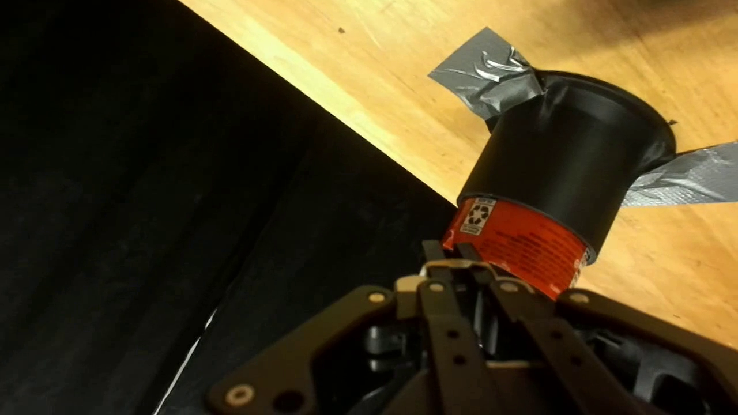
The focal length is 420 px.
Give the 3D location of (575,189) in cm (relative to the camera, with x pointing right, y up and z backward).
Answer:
(9.8, 1.0, -20.2)

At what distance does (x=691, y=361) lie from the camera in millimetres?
95

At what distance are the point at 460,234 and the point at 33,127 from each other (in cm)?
53.7

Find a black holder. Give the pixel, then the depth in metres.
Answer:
[559, 150], 0.206 metres

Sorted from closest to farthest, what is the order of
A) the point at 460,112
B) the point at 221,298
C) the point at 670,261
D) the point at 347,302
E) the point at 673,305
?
the point at 347,302
the point at 460,112
the point at 670,261
the point at 673,305
the point at 221,298

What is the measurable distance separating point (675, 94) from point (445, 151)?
0.200 meters

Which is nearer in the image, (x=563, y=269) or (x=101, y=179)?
(x=563, y=269)

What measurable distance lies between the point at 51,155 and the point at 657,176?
611 mm

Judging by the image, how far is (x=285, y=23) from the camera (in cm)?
30.7

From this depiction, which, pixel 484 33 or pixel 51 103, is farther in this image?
pixel 51 103

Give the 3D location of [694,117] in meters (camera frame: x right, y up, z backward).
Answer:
(0.145, 0.042, -0.190)

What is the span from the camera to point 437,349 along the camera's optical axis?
91 mm

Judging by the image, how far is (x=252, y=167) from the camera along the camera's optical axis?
2.120 feet

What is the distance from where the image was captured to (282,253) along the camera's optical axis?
678 millimetres

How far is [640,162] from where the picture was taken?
0.216 metres

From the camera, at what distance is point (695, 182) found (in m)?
0.229

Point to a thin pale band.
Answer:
(455, 263)

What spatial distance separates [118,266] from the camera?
1.860 feet

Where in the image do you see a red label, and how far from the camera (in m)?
(518, 244), 0.195 m

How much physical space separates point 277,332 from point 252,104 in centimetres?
36.0
